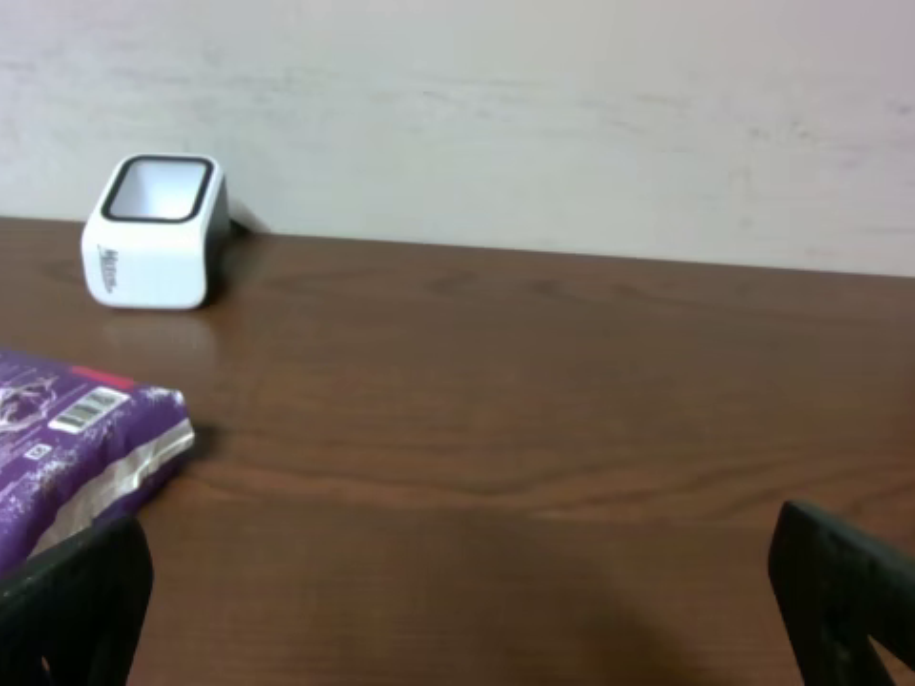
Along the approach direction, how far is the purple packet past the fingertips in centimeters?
14.0cm
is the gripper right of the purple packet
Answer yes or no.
yes
